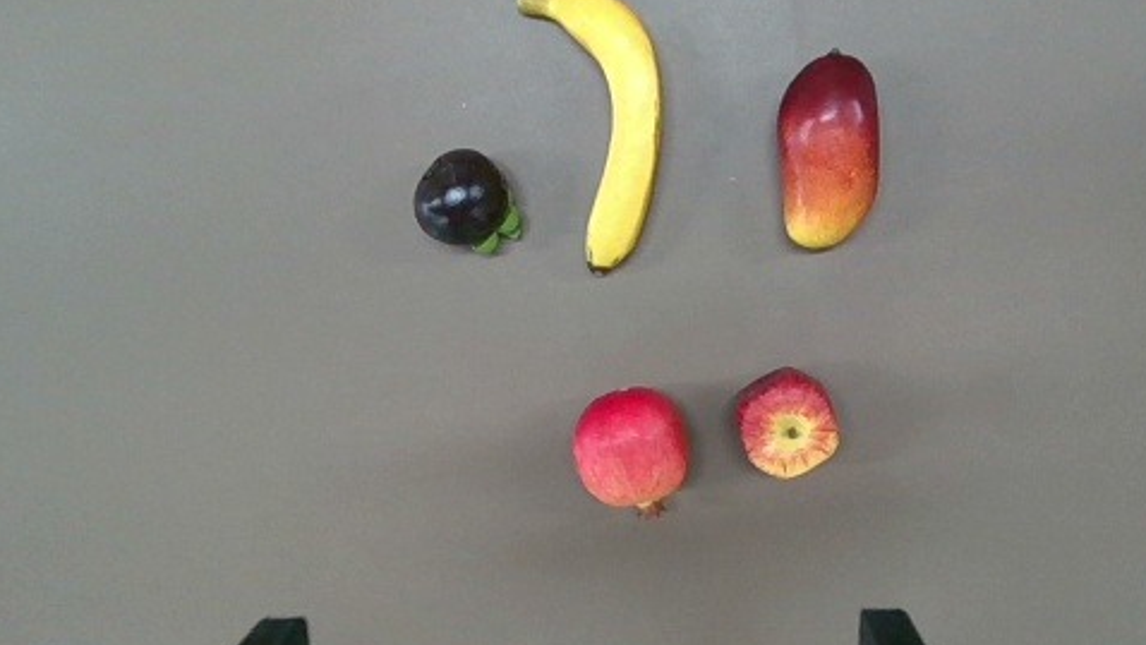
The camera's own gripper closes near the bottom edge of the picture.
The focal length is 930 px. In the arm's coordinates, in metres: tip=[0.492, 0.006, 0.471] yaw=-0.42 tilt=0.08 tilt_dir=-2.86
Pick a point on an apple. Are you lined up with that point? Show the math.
Apple: pixel (789, 430)
Spot straight below the gripper: (676, 278)
Offset right in the image ~ 0.071 m
Offset up in the image ~ -0.089 m
Image right, in the arm's axes = (cos(yaw), sin(yaw)) = (cos(-0.42), sin(-0.42)) = (0.913, -0.408)
Image up, in the arm's axes = (-sin(yaw), cos(yaw)) = (0.408, 0.913)
Move = offset right * image right + offset up * image up = 0.071 * (0.913, -0.408) + (-0.089) * (0.408, 0.913) = (0.029, -0.110) m
New position = tip + move = (0.492, 0.006) + (0.029, -0.110) = (0.521, -0.104) m
Length of the move = sqrt(0.029**2 + (-0.110)**2) = 0.114 m
Lined up (within 0.02 m)? 0.114 >= 0.02, so no
